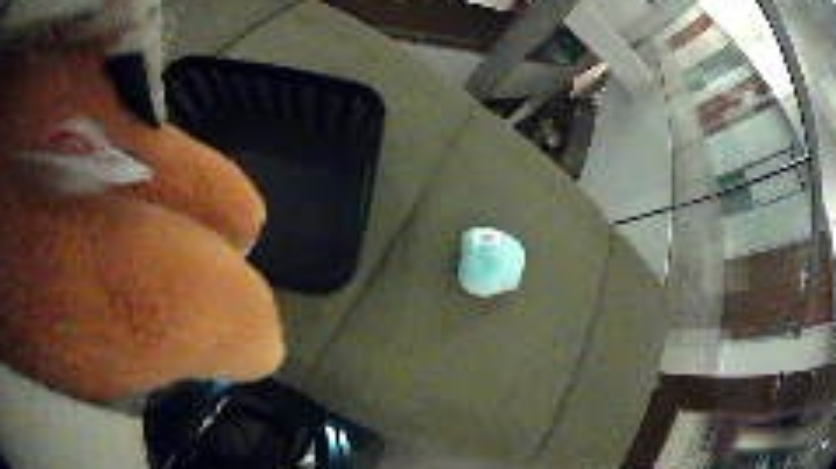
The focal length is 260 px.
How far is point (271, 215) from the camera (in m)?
0.403
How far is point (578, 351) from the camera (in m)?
0.564
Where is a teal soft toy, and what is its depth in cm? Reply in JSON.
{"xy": [491, 257], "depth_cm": 41.0}
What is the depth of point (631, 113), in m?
3.333
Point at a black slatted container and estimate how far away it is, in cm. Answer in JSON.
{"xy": [302, 131], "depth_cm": 44.5}
